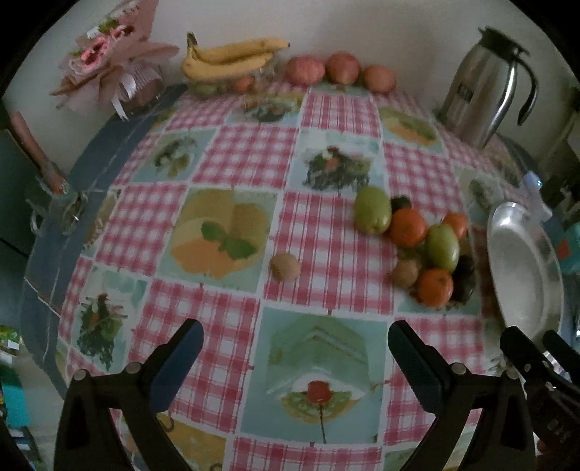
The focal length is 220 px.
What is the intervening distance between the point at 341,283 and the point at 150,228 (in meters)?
0.226

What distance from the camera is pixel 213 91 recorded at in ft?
1.106

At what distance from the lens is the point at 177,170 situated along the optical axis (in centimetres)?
26.4

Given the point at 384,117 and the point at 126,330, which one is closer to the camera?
the point at 126,330

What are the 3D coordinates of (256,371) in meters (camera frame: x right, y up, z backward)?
(-0.031, -0.098, -0.167)

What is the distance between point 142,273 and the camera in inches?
8.06

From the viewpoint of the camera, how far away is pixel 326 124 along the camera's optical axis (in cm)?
29.2

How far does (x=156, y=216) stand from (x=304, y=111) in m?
0.272

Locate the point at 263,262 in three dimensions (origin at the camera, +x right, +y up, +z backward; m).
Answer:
(-0.029, -0.007, -0.210)

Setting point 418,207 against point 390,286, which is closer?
point 390,286

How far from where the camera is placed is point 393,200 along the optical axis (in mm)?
217

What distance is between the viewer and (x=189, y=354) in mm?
86

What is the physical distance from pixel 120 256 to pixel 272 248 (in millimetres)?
193

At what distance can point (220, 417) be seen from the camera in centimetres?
14.6

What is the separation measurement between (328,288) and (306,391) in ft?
0.306

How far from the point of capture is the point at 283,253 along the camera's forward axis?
21.4cm

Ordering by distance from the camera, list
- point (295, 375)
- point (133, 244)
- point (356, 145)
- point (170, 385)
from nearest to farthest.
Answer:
point (170, 385) → point (295, 375) → point (133, 244) → point (356, 145)

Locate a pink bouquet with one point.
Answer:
[108, 69]
